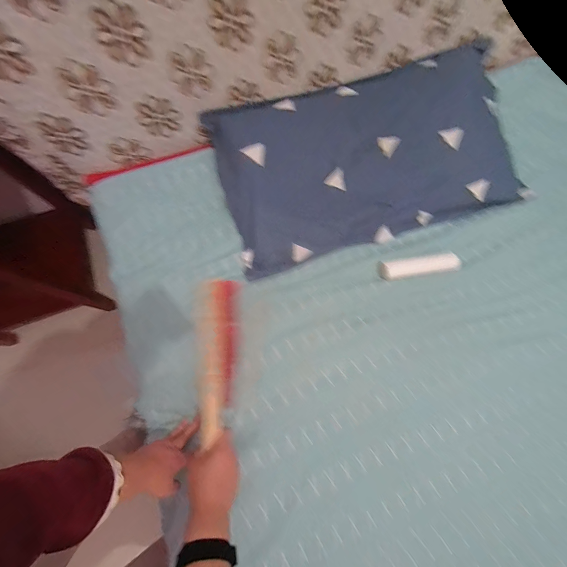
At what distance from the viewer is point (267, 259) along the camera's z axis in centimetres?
65.0

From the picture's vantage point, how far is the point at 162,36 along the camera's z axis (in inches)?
19.97

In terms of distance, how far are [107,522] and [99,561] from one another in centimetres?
11.8

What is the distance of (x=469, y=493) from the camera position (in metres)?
0.536

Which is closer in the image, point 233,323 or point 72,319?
point 233,323

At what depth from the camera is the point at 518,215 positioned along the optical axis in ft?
2.272

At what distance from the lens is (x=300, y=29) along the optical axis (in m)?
0.581

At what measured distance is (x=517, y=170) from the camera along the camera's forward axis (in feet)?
2.411

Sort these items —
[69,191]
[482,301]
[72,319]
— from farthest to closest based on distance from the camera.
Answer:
[72,319] > [69,191] > [482,301]

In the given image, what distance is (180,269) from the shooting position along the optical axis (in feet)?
2.138

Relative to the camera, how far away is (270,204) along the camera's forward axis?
0.647 m

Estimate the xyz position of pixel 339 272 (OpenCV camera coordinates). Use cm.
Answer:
(13.3, -2.7, 66.0)

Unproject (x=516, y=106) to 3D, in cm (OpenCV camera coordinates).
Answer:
(64.6, -49.2, 77.2)

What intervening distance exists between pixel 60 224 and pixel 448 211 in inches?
56.61

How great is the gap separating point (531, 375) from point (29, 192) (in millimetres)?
1652

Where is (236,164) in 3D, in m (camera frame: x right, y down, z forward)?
(-0.112, -0.282, 0.658)

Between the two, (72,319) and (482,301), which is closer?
(482,301)

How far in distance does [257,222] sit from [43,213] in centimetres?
103.4

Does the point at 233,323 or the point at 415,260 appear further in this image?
the point at 415,260

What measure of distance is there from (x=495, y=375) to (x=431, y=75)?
730mm

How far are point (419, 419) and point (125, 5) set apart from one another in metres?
0.926

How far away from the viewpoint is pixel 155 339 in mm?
612

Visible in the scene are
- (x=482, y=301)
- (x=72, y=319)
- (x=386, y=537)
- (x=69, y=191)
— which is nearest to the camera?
(x=386, y=537)
